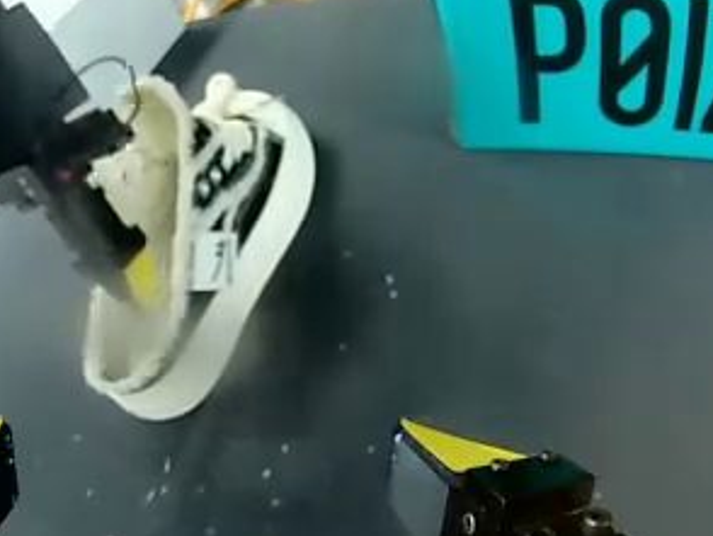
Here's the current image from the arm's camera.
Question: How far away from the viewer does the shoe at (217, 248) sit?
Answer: about 29.1 centimetres

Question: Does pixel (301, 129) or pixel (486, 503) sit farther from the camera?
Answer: pixel (301, 129)

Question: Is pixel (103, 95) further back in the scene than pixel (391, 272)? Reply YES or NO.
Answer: YES

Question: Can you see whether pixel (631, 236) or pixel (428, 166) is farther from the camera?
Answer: pixel (428, 166)

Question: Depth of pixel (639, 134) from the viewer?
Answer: about 31.5 centimetres

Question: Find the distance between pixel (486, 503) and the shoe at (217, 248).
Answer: about 24.1 centimetres

